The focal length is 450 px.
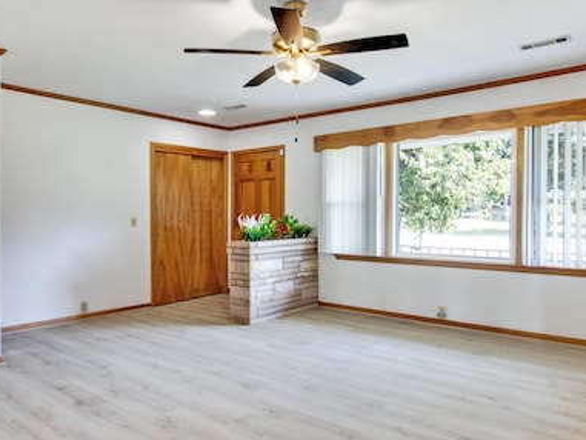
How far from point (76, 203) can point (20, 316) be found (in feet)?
4.50

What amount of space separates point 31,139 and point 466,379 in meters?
4.94

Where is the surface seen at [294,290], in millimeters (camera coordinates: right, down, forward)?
(24, 896, 5758)

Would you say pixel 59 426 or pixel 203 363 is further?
pixel 203 363

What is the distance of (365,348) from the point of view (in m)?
4.19

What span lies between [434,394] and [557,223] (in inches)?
86.9

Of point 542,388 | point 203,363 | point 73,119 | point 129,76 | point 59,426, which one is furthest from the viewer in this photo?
point 73,119

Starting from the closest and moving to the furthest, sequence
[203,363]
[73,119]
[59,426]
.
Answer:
1. [59,426]
2. [203,363]
3. [73,119]

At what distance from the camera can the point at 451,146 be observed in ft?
16.7

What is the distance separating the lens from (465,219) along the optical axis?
4.99 m

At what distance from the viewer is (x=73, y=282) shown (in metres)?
5.35

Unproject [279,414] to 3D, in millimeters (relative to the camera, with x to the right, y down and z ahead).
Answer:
(-85, 1229, 2832)

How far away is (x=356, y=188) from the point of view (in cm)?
571

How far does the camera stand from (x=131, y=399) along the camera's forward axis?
10.1ft

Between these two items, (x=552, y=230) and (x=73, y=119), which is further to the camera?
(x=73, y=119)

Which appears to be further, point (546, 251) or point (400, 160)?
point (400, 160)

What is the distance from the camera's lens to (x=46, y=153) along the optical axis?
5.13m

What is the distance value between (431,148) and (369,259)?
59.7 inches

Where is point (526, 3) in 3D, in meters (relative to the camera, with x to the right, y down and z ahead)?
(1.54, -1.42, 2.98)

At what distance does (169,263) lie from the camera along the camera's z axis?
642 centimetres

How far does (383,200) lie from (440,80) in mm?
1537

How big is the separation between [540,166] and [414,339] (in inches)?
81.2

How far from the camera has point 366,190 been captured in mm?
5580
